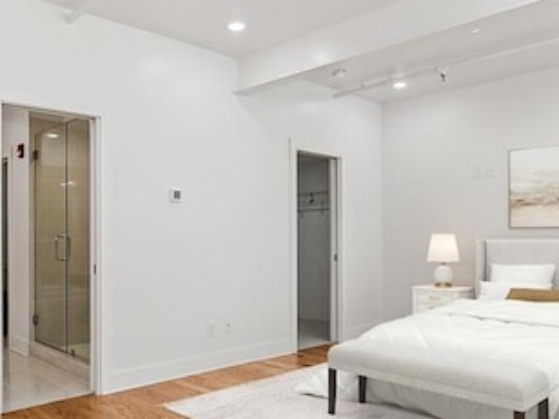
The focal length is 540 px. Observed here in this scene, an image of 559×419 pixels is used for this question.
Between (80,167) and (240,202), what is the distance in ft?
4.87

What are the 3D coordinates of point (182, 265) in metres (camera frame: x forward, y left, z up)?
(4.52, 0.84, -0.48)

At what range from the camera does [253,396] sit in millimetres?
3919

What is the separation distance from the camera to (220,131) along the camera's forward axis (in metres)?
4.94

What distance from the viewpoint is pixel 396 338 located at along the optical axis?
3.74m

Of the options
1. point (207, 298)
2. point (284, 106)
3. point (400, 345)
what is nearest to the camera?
point (400, 345)

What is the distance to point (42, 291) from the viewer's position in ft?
16.9

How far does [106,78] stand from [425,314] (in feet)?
10.0

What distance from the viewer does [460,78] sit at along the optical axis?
19.3 feet

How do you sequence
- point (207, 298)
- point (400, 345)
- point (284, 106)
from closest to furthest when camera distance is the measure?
point (400, 345) → point (207, 298) → point (284, 106)

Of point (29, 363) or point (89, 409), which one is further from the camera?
point (29, 363)

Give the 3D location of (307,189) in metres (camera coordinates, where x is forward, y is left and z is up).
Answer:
(7.74, -0.35, 0.27)

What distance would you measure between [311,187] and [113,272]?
13.5 ft

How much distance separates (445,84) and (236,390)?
396cm

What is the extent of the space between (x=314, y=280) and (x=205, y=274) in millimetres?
3212

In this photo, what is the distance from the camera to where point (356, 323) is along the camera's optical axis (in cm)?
633

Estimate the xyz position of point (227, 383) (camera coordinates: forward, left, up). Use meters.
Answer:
(4.28, 0.43, -1.41)

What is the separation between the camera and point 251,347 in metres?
5.08

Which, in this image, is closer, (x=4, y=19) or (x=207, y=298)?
(x=4, y=19)

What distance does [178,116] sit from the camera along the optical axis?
4599mm

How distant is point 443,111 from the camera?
20.9 feet

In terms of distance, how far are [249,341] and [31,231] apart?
2490 mm

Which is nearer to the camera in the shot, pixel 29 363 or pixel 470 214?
pixel 29 363
